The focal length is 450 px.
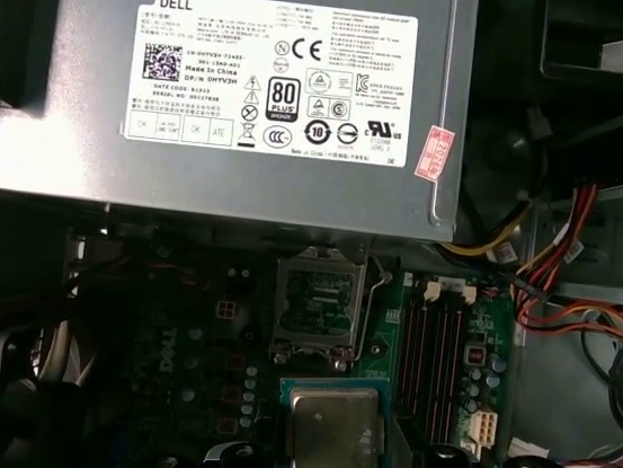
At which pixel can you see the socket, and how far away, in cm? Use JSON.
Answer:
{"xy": [321, 303], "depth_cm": 26.2}

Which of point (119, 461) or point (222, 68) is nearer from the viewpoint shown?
point (222, 68)

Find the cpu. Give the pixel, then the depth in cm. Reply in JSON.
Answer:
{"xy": [335, 432], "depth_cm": 15.1}

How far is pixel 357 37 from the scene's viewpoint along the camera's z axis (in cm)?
12.5

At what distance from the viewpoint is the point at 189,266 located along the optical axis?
0.849ft

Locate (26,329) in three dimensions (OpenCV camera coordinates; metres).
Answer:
(-0.083, 0.028, 0.127)

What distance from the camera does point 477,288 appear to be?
0.848 ft

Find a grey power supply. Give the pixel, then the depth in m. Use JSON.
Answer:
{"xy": [272, 85], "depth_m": 0.124}

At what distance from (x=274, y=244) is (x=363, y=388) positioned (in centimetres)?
13.1

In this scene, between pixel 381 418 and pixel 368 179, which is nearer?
pixel 368 179

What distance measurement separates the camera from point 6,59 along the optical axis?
0.372ft

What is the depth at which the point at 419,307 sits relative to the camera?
26.0 cm

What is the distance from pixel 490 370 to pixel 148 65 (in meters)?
0.24

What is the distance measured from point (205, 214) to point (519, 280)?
7.01 inches

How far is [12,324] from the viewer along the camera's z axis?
0.13m

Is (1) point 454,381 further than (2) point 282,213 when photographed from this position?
Yes

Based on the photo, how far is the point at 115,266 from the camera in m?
0.24

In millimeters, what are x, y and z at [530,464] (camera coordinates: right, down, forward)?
(53, 55, 105)

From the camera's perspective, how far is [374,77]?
4.93 inches

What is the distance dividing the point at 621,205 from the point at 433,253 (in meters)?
0.10
